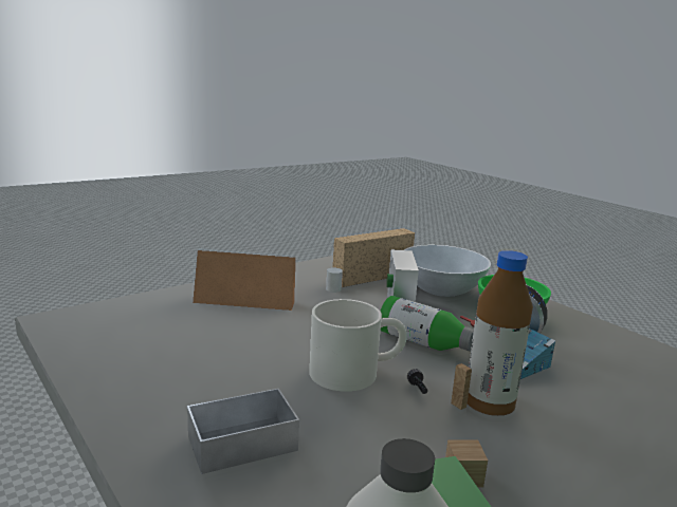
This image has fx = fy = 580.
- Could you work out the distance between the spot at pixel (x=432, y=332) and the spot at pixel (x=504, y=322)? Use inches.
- 6.4 inches.
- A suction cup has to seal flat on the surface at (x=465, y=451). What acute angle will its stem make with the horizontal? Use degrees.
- 90°.
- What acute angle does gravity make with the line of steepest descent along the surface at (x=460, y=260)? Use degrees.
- 25°.
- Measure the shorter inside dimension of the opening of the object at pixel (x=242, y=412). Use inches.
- 2.2 inches.
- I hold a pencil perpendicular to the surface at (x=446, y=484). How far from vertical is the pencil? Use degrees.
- 0°.
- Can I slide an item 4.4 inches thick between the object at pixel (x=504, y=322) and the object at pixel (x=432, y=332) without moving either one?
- No.
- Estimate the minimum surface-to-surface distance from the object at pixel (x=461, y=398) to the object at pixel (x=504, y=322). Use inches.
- 0.2 inches.
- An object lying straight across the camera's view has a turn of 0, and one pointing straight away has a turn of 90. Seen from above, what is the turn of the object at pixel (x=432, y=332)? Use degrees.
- 34°.
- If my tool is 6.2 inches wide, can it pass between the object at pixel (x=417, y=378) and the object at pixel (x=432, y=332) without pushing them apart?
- No.
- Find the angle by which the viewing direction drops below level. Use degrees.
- 18°.
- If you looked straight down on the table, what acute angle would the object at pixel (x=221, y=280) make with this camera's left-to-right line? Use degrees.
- 4°.
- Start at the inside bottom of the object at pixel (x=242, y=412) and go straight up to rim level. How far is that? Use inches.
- 1.3 inches.
